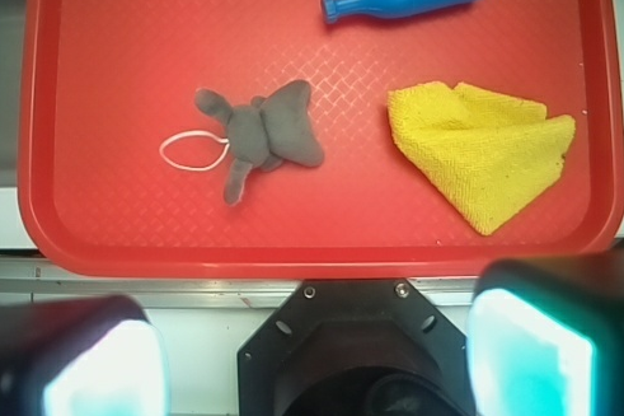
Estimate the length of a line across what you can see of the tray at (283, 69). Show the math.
Real size ≈ 41.4 cm
Endpoints: (23, 69), (617, 69)
Apparent size = 617 - 23 = 594 px
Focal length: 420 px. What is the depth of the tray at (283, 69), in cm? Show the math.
Distance = focal length · real size / apparent size = 420 · 41.4 / 594 = 29.3 cm
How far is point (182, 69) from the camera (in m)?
0.291
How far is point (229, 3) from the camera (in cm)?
29.5
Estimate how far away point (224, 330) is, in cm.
28.4
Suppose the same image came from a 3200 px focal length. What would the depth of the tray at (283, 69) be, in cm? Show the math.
Distance = focal length · real size / apparent size = 3200 · 41.4 / 594 = 223.0 cm
